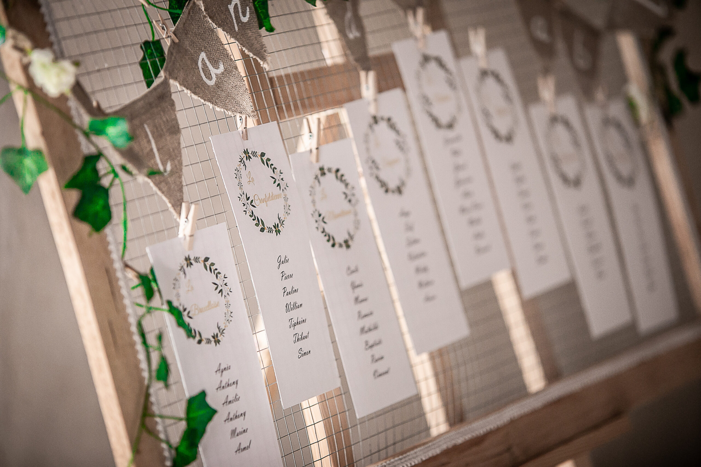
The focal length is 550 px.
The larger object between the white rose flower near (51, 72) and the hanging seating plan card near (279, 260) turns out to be the hanging seating plan card.
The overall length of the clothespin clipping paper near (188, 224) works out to 3.5cm.
